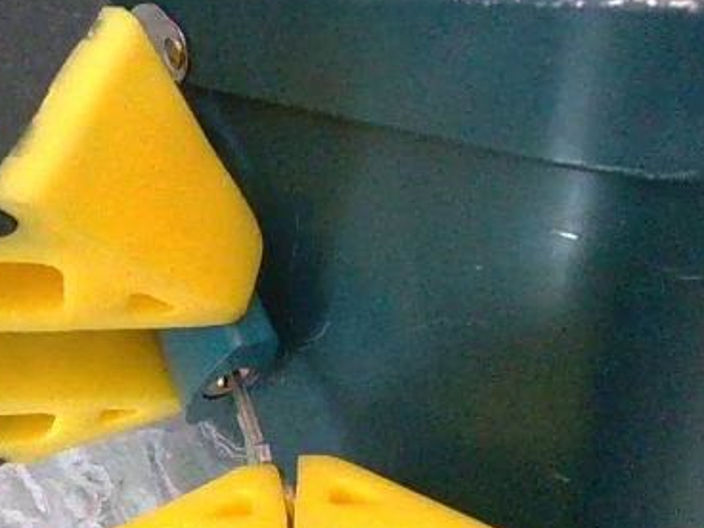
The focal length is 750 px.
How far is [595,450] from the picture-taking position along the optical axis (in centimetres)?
8.1

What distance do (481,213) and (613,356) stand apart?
19 mm

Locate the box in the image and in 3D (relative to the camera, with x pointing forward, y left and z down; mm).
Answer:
(527, 276), at (78, -18, 1)

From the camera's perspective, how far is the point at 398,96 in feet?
0.259

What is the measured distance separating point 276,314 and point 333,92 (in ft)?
0.134

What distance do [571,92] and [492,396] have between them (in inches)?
1.45

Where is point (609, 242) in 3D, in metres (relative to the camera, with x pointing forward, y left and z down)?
(0.072, -0.024, -0.002)

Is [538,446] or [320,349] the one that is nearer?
[538,446]

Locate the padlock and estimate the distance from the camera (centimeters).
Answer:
(234, 343), 9.7 centimeters

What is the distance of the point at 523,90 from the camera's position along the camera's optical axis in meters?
0.068

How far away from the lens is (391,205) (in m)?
0.088

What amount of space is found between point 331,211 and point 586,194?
0.117 ft

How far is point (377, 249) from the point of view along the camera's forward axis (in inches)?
3.66

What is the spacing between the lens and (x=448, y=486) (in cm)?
9.7

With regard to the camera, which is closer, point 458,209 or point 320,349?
point 458,209

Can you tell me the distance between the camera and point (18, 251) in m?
0.074

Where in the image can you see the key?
[255, 429]

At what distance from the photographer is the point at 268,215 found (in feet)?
0.354

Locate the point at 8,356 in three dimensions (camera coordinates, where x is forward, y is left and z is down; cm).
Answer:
(10.7, 5.1, 1.4)

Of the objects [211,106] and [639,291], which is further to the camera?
[211,106]
